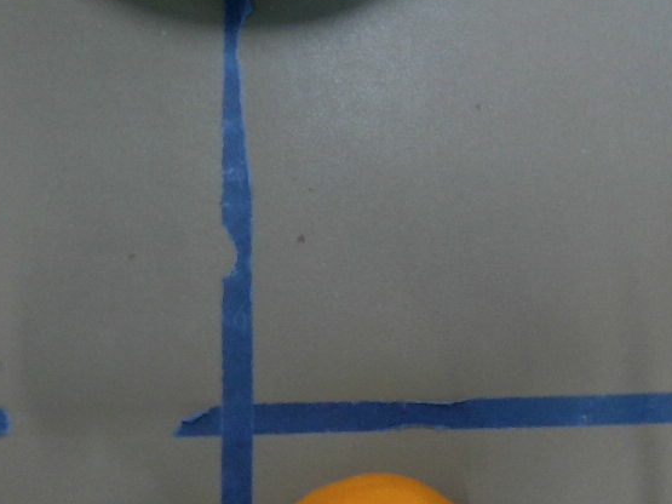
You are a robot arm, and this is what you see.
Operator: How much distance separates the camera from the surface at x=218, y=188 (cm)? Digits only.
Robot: 18.2
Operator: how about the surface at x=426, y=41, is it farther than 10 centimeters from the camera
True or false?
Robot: True.
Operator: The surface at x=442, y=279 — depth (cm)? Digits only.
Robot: 18.5
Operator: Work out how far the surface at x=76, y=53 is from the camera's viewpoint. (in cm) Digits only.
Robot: 18.3
